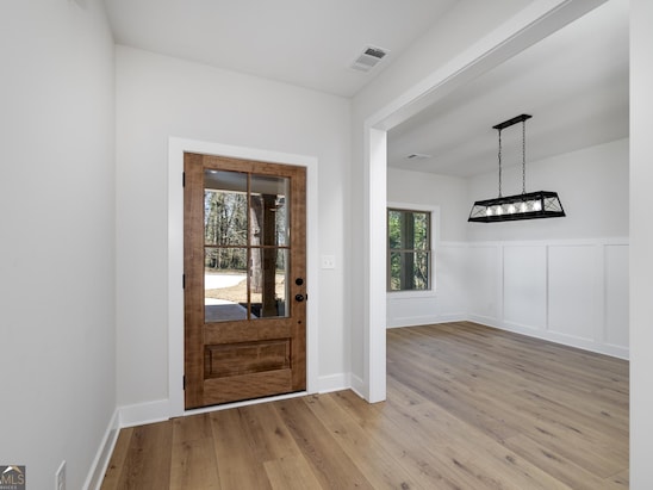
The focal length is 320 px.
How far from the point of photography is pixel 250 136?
2.86 metres

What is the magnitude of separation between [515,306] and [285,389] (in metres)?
4.50

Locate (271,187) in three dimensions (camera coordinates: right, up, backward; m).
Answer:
(-0.50, 0.52, -2.96)

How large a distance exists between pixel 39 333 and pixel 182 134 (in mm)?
1894

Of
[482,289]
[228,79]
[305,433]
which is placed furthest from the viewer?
[482,289]

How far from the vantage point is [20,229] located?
1074mm

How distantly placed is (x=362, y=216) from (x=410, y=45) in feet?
4.61

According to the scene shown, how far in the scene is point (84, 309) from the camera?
1.70 meters

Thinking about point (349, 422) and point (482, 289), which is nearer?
point (349, 422)

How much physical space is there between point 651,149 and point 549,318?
478cm

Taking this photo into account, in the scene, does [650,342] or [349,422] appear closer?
[650,342]

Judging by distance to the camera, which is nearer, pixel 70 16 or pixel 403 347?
pixel 70 16

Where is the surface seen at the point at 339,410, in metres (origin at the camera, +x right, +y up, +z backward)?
(0.11, -1.39, -2.71)

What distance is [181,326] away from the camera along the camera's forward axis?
2596 mm

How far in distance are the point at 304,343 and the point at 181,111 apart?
7.42 feet

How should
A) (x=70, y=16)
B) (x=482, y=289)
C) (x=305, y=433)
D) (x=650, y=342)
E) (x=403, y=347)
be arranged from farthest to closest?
(x=482, y=289) → (x=403, y=347) → (x=305, y=433) → (x=70, y=16) → (x=650, y=342)

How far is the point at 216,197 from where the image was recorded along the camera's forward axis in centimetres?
277

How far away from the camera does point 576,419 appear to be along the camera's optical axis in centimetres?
257

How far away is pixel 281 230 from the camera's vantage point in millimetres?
2999

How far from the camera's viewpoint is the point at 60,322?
140cm

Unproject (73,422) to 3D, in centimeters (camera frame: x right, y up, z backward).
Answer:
(-117, -82, -152)

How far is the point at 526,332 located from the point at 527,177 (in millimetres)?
2608

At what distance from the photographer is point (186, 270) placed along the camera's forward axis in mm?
2652
